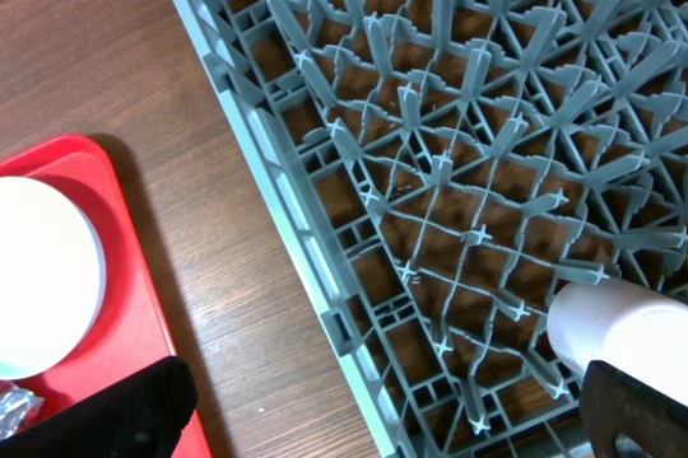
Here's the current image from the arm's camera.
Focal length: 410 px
**State whether the red tray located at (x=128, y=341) appears left or right of the gripper.
A: right B: left**
B

**How far forward along the gripper's pointing direction does the red tray sit relative to the gripper's fingertips?
A: 41.0cm B: 12.7cm C: 22.8cm**
C

